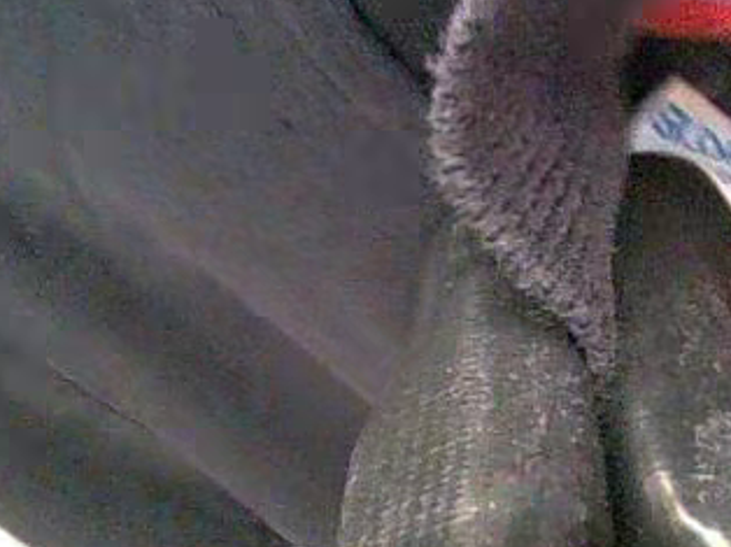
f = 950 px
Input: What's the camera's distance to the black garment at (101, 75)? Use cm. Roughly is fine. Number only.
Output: 11
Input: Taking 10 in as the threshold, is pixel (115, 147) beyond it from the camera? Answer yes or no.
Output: No.
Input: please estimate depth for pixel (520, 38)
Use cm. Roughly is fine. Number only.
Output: 6
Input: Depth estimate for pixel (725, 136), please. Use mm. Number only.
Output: 106
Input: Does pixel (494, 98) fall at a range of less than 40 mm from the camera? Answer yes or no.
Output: No.
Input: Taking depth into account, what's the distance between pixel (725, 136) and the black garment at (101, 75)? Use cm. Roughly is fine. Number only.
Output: 7
